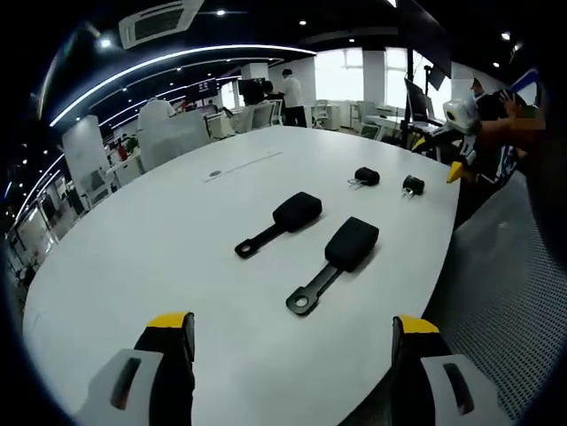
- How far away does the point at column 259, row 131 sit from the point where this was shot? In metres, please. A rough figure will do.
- around 0.82 metres
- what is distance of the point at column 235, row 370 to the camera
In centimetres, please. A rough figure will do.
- around 14 centimetres
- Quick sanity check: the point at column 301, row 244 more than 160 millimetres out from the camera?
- yes
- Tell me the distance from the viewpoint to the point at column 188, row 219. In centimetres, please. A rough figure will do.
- around 32 centimetres
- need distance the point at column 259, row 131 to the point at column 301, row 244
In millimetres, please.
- around 754 millimetres
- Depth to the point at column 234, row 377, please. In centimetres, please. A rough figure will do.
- around 13 centimetres
